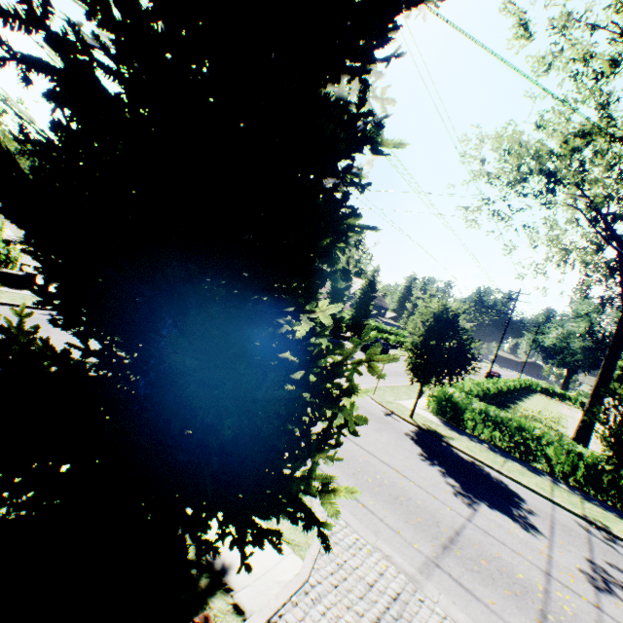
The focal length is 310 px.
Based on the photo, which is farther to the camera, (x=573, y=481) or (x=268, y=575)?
(x=573, y=481)

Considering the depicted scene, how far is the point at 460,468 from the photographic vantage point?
38.5 feet

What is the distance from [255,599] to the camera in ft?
14.7

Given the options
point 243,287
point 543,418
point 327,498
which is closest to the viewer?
point 327,498

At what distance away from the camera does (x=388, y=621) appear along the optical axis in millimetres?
4840

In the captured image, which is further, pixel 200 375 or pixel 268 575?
pixel 268 575

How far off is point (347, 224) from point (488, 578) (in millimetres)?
7918

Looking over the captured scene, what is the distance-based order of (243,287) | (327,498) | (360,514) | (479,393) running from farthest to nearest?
(479,393)
(360,514)
(243,287)
(327,498)

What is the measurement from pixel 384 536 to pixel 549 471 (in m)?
11.9

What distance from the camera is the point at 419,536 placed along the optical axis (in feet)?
23.2

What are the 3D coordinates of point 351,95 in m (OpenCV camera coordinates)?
(0.56, -3.01, 4.35)

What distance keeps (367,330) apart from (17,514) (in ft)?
10.9

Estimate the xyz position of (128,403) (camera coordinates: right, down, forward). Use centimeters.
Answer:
(-190, 95, 323)

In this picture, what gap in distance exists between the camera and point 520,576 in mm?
6879

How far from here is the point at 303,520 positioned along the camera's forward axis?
9.69 feet

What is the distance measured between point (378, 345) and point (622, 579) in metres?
11.3

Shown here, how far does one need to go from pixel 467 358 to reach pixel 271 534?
44.9 ft

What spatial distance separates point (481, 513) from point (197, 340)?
9760 millimetres

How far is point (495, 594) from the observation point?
613cm

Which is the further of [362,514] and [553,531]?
[553,531]

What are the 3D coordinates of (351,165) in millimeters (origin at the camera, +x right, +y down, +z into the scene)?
(469, -1689, 3615)

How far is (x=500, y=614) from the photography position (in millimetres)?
5688

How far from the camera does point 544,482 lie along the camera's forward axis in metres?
12.9
